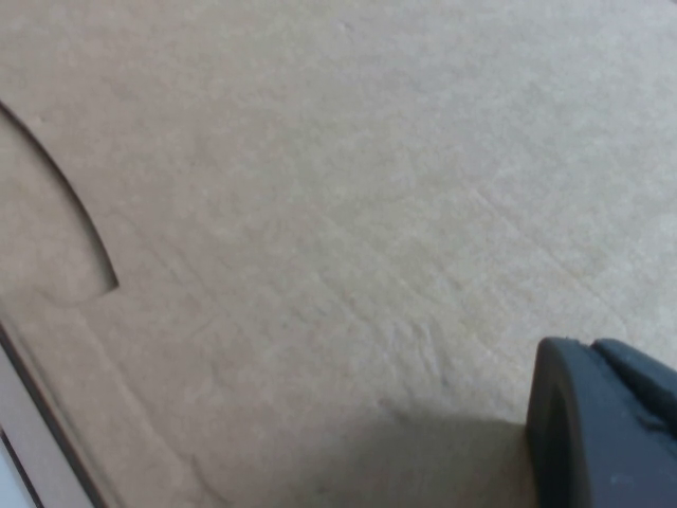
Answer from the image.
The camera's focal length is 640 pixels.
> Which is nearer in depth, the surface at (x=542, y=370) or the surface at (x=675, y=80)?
The surface at (x=542, y=370)
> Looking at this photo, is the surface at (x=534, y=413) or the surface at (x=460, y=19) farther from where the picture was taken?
The surface at (x=460, y=19)
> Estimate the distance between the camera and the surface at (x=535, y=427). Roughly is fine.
112 millimeters
